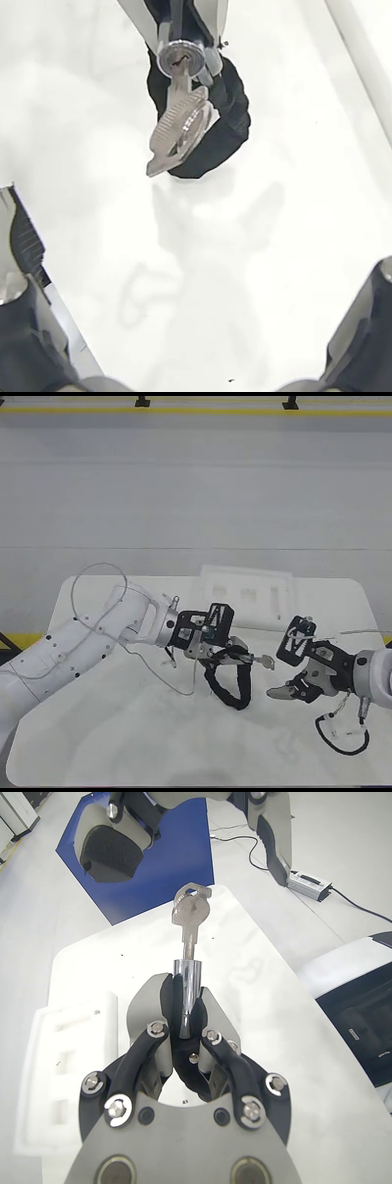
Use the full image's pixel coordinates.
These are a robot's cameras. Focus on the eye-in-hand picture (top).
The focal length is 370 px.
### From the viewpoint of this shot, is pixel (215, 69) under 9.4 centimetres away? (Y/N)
N

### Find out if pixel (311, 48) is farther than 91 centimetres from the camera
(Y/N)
N

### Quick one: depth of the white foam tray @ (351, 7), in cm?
Roughly 36.0 centimetres from the viewpoint.

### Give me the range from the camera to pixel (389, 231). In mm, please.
The depth is 402 millimetres.

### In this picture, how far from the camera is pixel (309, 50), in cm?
Close to 39.6 centimetres.

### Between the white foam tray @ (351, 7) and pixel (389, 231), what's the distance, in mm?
It's about 252 millimetres.

